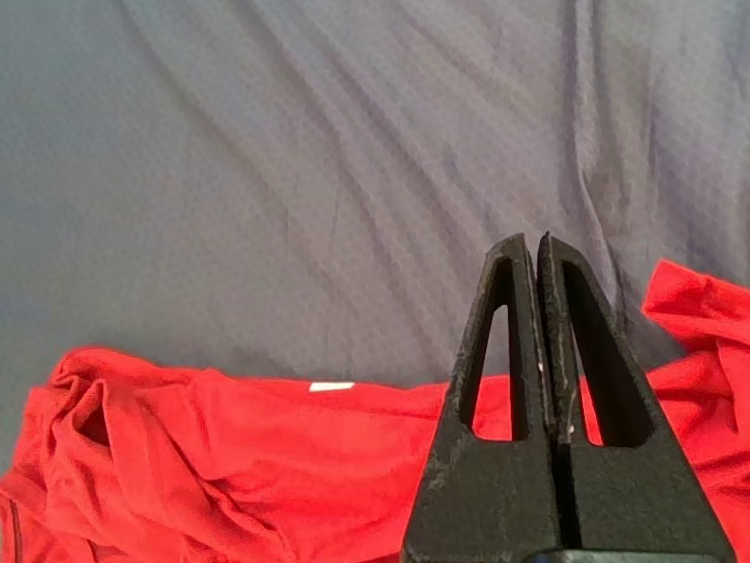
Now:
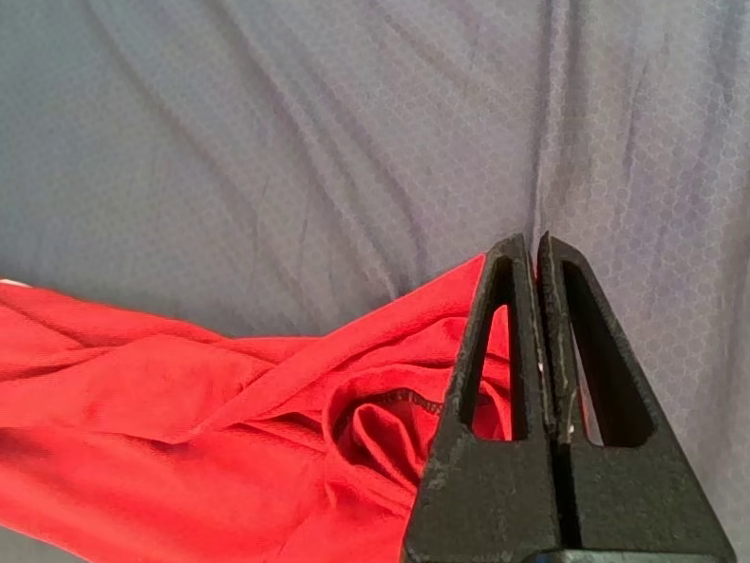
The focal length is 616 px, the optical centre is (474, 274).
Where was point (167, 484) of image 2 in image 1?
[205, 465]
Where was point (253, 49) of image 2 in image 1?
[284, 52]
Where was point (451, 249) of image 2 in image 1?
[475, 242]
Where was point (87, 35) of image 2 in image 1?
[124, 39]
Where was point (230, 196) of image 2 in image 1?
[262, 192]
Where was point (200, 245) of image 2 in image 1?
[233, 239]
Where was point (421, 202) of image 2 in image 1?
[447, 198]
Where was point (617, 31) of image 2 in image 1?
[635, 34]
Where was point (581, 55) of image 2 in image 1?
[600, 57]
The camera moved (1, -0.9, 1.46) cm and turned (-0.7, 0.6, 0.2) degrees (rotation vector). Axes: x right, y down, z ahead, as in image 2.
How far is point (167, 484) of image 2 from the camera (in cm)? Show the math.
Same point in image 1: (205, 465)
Lens distortion: small
With the camera's turn undone = (205, 465) rotated by (0.7, -0.6, -0.2) degrees = (199, 459)
Disparity in x = 199 - 167 = 32 px
Pixels from centre = 199 - 474 = -275 px
Depth = (focal length * move right - pixels from centre * move ahead) / disparity = (616 * 1 - (-275) * 1.46) / 32 = (616 - (-401.5)) / 32 = 1017.5 / 32 = 31.8 cm
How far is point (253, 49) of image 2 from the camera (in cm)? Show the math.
Same point in image 1: (284, 52)
Lens distortion: small
With the camera's turn undone = (284, 52) rotated by (0.7, -0.6, -0.2) degrees = (275, 43)
Disparity in x = 275 - 253 = 22 px
Pixels from centre = 275 - 474 = -199 px
Depth = (focal length * move right - pixels from centre * move ahead) / disparity = (616 * 1 - (-199) * 1.46) / 22 = (616 - (-290.54)) / 22 = 906.54 / 22 = 41.2 cm
